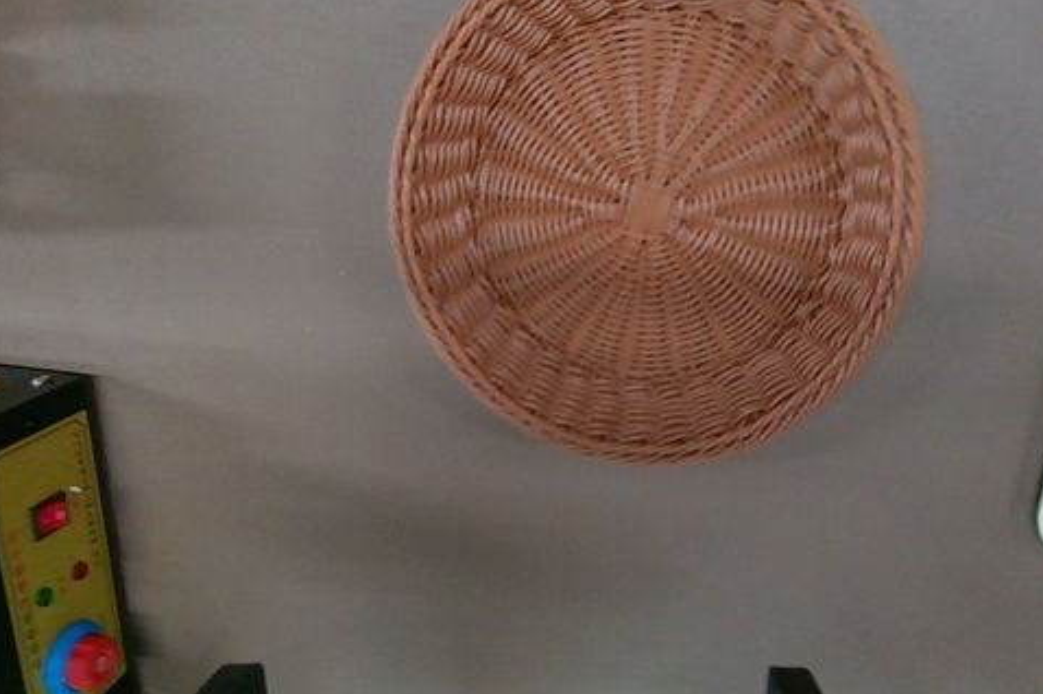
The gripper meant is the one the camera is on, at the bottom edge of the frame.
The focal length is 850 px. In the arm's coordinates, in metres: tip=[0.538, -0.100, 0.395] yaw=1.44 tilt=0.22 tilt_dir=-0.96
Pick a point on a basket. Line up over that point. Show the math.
Basket: pixel (657, 190)
Spot straight below the gripper: (662, 302)
Gap right in the image ~ -0.003 m
Gap up in the image ~ 0.067 m
Image right, in the arm's axes = (cos(yaw), sin(yaw)) = (cos(1.44), sin(1.44)) = (0.130, 0.991)
Image up, in the arm's axes = (-sin(yaw), cos(yaw)) = (-0.991, 0.130)
Move = gap right * image right + gap up * image up = -0.003 * (0.130, 0.991) + 0.067 * (-0.991, 0.130) = (-0.067, 0.006) m
Target = tip + move = (0.538, -0.100) + (-0.067, 0.006) = (0.471, -0.094) m
Distance to move = sqrt((-0.067)**2 + 0.006**2) = 0.067 m
Lined up already (within 0.02 m)? 0.067 >= 0.02, so no
